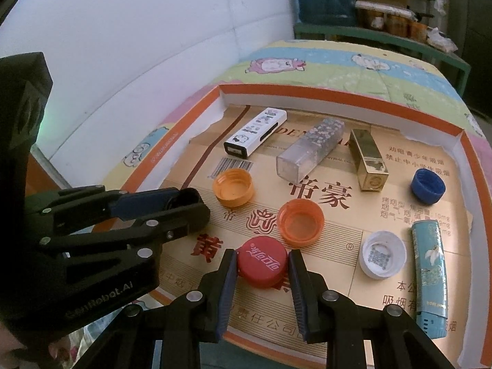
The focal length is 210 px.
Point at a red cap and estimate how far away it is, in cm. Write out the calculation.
Pixel: (261, 257)
Opposite edges: (262, 235), (262, 288)
Size in pixels = 288 - 235 = 53 px
Actual size ~ 3.1 cm
Distance = focal length * actual size / size in pixels = 210 * 3.1 / 53 = 12.3 cm
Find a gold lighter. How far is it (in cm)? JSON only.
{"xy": [372, 172], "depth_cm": 13.6}
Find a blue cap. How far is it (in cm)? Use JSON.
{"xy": [427, 186], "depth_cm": 13.3}
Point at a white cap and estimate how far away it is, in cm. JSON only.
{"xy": [381, 257], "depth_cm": 11.4}
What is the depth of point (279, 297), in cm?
11.9
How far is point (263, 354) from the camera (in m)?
0.075
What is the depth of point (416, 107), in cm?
22.3
